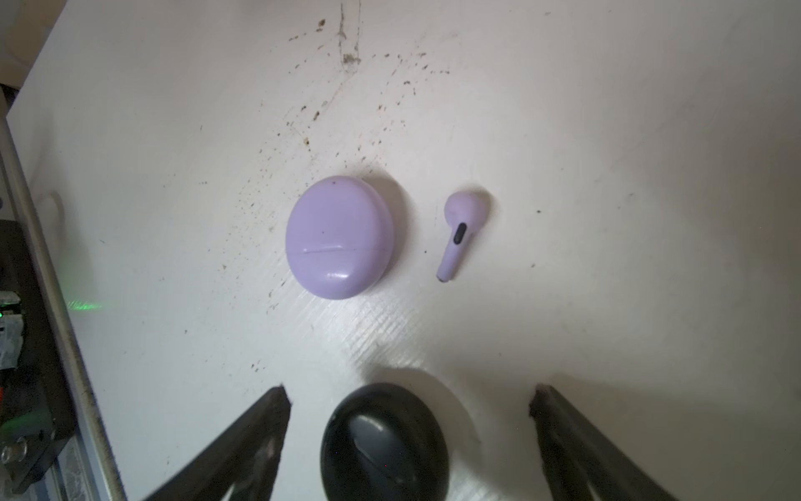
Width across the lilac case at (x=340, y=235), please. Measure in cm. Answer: 4.6
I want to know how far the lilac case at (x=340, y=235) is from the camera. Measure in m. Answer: 0.108
